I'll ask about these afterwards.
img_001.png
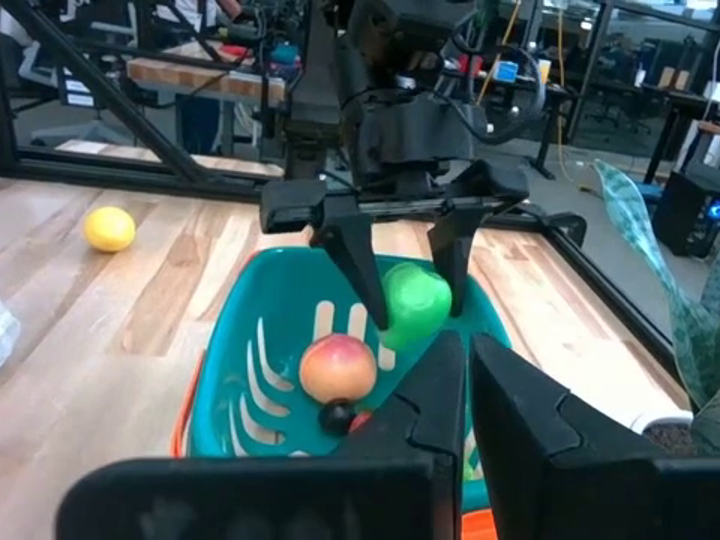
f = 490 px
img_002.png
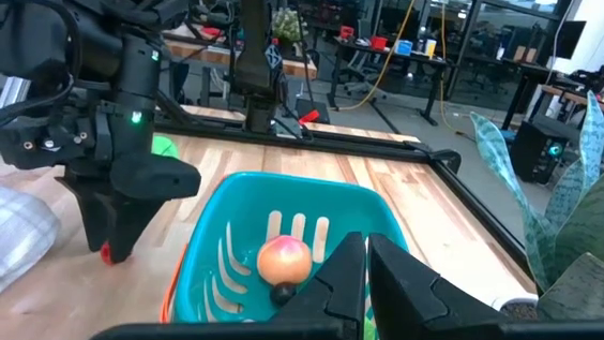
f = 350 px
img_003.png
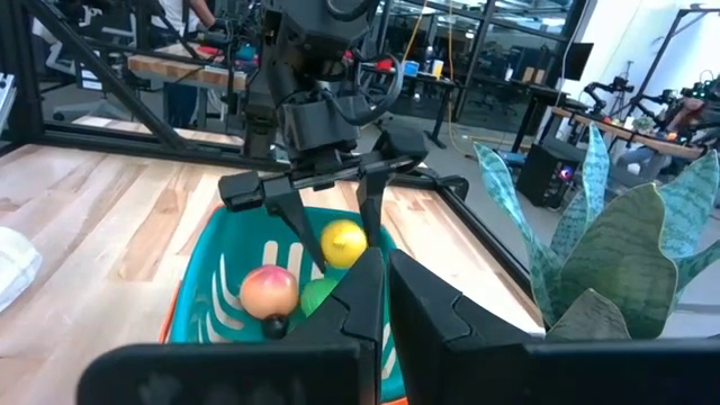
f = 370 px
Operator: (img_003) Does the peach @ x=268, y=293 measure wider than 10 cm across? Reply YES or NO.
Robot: NO.
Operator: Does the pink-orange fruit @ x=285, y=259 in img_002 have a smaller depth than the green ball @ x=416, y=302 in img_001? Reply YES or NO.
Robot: NO.
